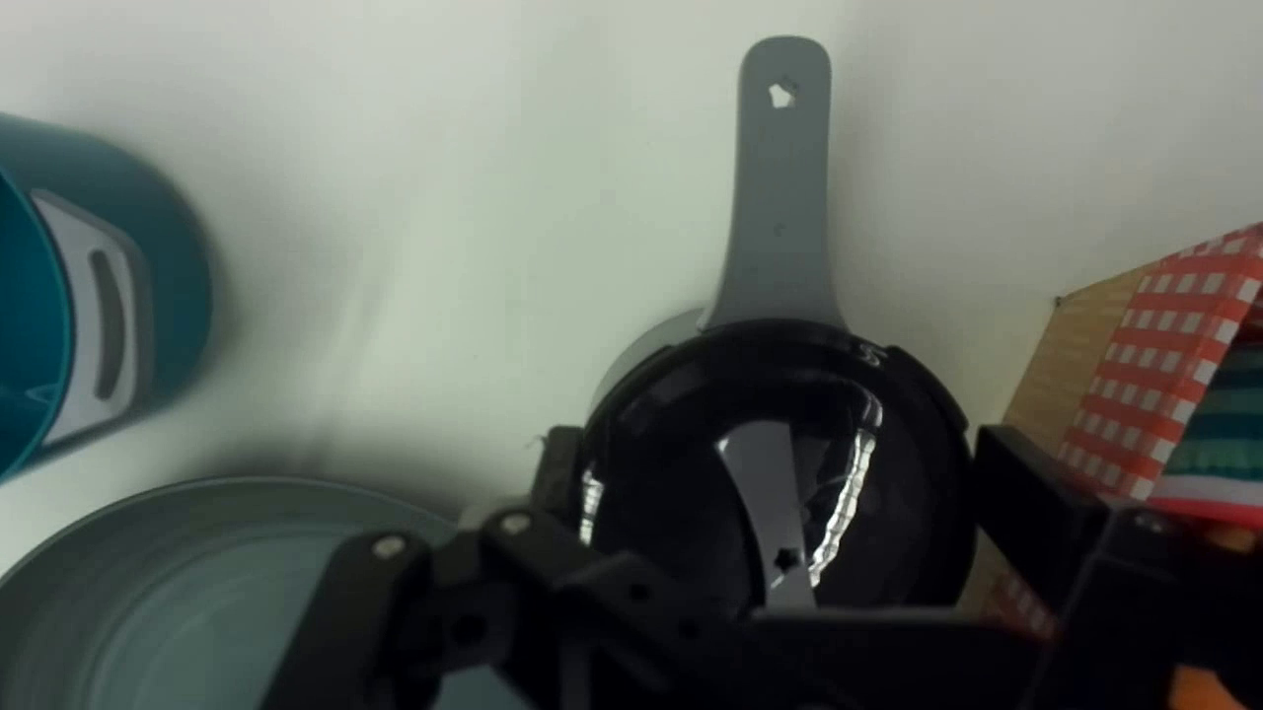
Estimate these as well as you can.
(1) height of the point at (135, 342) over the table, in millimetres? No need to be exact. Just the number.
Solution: 79
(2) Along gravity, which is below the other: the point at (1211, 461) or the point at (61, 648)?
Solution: point at (61, 648)
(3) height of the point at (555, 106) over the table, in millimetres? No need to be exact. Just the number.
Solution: 0
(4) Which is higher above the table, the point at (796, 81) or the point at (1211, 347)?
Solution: point at (1211, 347)
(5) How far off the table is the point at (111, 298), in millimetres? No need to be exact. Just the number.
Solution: 79
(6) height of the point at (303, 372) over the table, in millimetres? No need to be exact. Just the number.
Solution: 0
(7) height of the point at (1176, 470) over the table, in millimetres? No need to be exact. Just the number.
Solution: 68
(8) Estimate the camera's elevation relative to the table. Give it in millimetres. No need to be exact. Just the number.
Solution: 267
